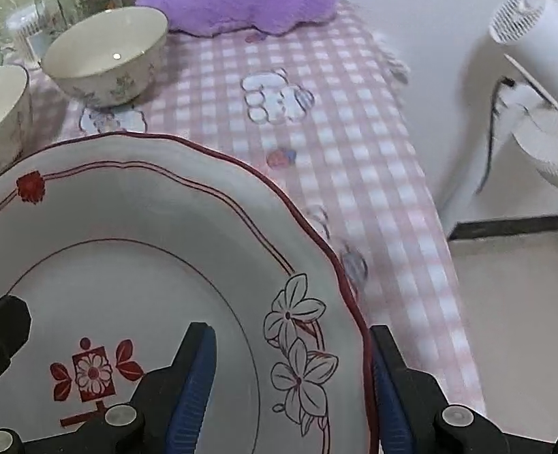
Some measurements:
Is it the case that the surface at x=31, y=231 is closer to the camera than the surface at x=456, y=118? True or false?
true
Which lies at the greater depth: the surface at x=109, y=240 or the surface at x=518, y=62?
the surface at x=518, y=62
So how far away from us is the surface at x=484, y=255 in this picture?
around 1098 millimetres
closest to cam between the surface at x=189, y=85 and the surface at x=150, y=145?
the surface at x=150, y=145
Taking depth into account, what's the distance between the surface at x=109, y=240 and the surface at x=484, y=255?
around 1156 millimetres
